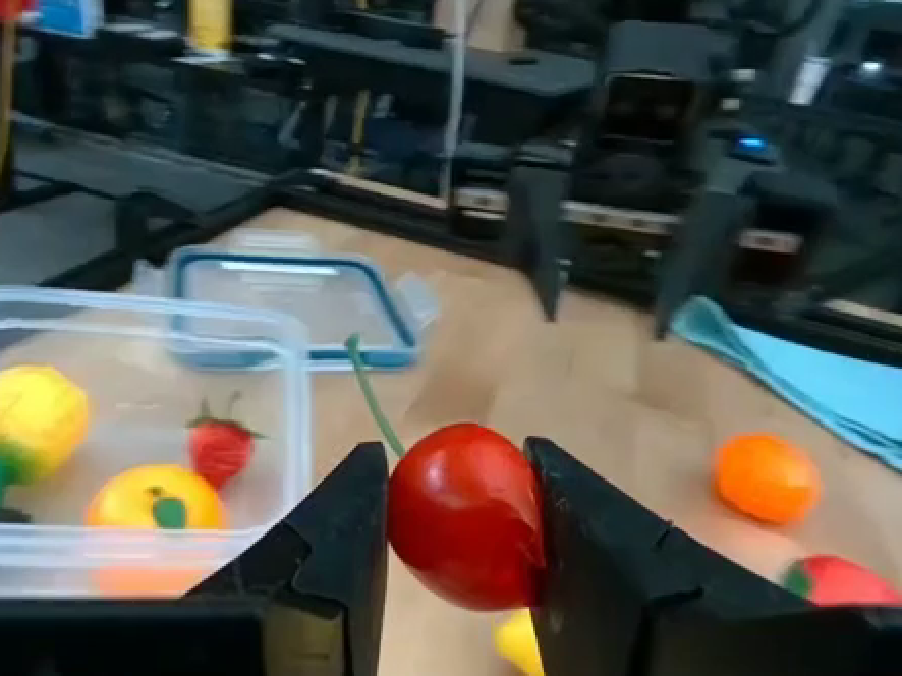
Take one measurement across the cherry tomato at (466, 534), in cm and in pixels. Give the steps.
True size: about 2.6 cm
Edges: (466, 422), (466, 607)
Apparent size = 607 - 422 = 185 px
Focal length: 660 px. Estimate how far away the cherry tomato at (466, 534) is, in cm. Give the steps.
Depth = focal length * true size / apparent size = 660 * 2.6 / 185 = 9.3 cm
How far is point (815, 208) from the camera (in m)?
0.300
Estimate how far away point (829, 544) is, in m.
0.363
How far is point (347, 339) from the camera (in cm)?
46.4
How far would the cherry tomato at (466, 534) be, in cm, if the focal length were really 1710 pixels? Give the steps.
Depth = focal length * true size / apparent size = 1710 * 2.6 / 185 = 24.0 cm
